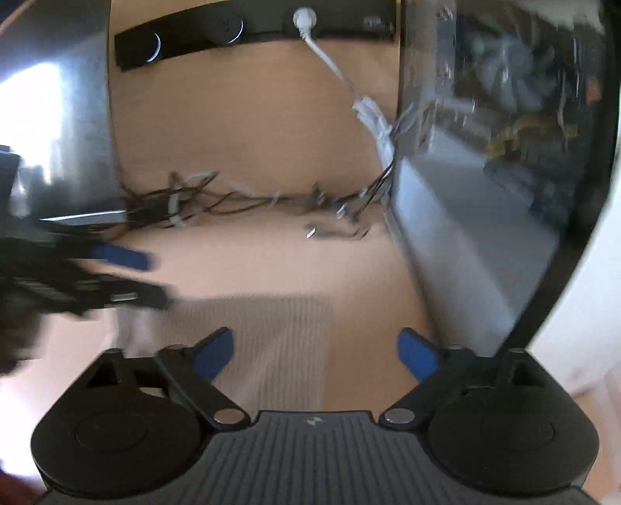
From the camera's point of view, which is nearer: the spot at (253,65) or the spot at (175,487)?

The spot at (175,487)

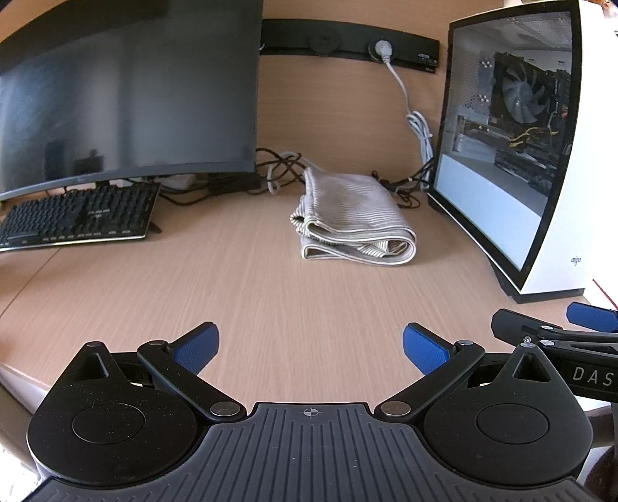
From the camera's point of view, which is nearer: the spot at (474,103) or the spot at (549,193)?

The spot at (549,193)

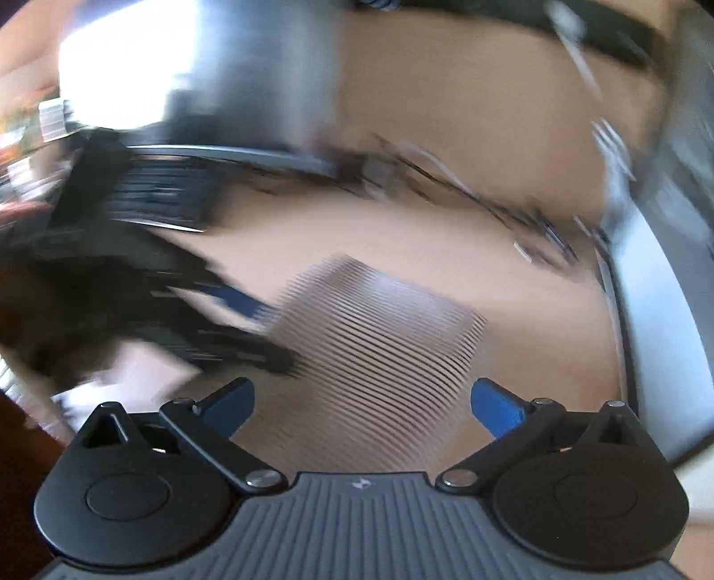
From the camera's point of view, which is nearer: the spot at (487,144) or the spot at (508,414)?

The spot at (508,414)

